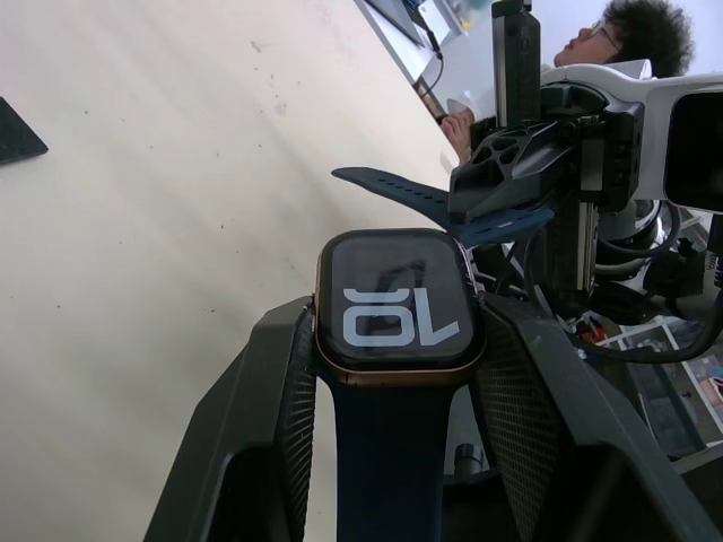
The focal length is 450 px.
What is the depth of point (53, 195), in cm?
14.3
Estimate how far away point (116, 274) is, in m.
0.148
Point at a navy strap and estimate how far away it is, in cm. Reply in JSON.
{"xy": [390, 428], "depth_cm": 8.9}
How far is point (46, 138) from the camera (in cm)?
15.1
